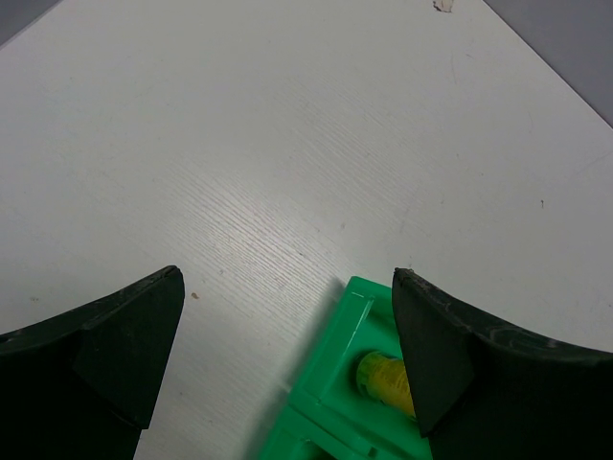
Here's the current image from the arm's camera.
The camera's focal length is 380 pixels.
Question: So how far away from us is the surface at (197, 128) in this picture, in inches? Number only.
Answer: 13

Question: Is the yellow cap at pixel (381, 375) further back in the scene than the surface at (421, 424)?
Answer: Yes

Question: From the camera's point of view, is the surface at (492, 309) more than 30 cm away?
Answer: Yes

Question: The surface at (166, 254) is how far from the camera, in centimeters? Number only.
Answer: 32

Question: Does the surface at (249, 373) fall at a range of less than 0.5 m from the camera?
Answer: Yes

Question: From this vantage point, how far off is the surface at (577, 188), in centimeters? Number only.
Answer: 46

